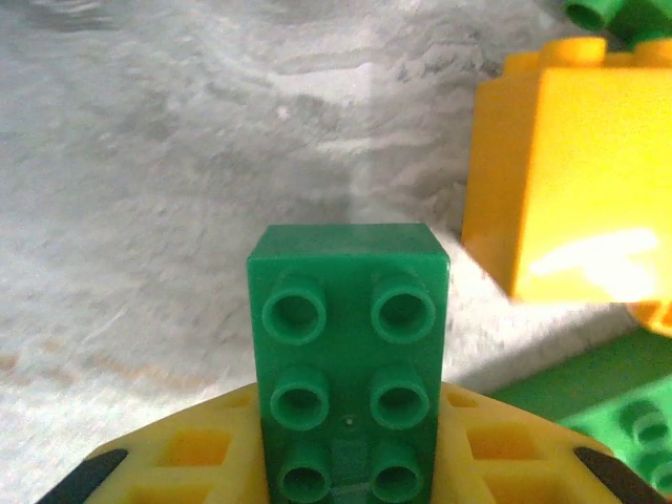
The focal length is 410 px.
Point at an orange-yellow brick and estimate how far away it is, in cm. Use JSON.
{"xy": [568, 215], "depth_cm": 6.7}
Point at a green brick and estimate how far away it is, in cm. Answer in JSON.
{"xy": [349, 299], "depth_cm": 6.6}
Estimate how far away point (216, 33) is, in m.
0.087
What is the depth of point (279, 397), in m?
0.068
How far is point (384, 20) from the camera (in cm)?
8.6
